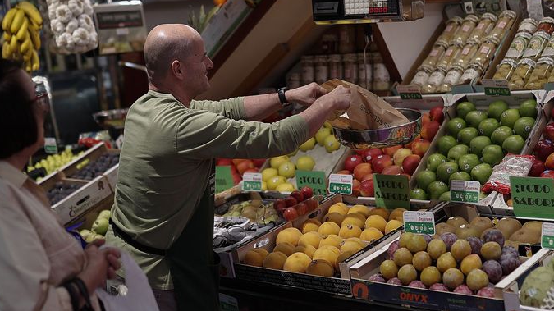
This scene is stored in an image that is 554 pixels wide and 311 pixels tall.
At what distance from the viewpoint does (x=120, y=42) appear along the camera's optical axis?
531 centimetres

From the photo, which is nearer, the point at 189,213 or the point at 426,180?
the point at 189,213

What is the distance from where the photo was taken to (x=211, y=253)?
2935mm

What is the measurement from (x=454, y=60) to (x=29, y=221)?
117 inches

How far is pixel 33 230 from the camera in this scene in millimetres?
1778

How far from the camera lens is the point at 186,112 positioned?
2.64 metres

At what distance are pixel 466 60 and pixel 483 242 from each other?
5.74ft

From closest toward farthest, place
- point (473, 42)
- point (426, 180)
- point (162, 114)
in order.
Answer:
1. point (162, 114)
2. point (426, 180)
3. point (473, 42)

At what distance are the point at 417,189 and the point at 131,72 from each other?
6673 mm

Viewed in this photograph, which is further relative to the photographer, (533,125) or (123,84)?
(123,84)

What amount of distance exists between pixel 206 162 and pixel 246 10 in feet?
5.23

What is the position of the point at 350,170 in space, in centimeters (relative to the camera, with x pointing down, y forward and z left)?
(8, 393, -41)

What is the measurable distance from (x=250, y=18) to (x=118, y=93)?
19.4 feet

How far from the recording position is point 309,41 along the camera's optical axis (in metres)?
4.60

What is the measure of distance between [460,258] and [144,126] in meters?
1.26

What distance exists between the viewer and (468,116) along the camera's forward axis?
3704 mm

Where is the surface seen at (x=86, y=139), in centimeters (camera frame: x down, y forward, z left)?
(-13, 565, 151)

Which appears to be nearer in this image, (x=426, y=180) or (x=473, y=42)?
(x=426, y=180)

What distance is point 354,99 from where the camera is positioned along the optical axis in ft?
9.17

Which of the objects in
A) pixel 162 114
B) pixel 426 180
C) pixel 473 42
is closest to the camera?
pixel 162 114

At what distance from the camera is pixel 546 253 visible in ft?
8.36

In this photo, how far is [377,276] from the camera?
2.66 metres

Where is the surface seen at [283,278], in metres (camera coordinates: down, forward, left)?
(0.50, 2.89, -0.03)
